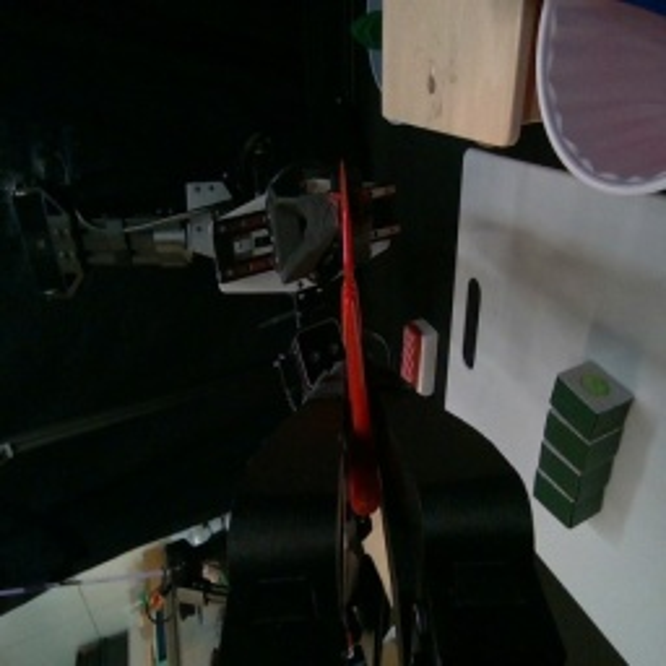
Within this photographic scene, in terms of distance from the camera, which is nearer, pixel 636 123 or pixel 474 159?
pixel 636 123

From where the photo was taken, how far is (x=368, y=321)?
0.734m

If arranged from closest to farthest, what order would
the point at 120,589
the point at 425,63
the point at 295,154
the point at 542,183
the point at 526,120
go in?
the point at 526,120, the point at 425,63, the point at 542,183, the point at 295,154, the point at 120,589

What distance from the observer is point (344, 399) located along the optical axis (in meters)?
0.114

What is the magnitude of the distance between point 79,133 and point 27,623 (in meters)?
3.543

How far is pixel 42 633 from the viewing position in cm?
308.8

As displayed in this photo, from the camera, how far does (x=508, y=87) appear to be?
0.735 feet

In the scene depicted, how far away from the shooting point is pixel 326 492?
7.5 centimetres

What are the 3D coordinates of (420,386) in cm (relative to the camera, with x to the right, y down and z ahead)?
(11.5, 4.4, 54.5)

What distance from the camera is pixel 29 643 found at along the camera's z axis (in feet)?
10.070

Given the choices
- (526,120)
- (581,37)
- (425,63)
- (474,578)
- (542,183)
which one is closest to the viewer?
(474,578)

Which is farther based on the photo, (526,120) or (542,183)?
(542,183)

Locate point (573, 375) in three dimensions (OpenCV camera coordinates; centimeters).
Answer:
(18.1, 1.9, 30.7)

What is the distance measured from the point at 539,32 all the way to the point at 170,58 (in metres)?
0.616

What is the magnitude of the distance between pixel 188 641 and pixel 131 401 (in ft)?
10.993

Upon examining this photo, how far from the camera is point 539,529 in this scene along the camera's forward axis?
0.404 meters

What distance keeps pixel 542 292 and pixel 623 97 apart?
0.530ft

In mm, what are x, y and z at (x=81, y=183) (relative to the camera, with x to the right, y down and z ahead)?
(-399, -188, 643)

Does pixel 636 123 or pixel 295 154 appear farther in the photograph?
pixel 295 154

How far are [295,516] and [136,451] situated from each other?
32.00 inches

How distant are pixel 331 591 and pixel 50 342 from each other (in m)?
0.770

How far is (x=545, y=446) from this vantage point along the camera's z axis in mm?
328

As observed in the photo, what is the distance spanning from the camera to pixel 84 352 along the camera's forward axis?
0.702m
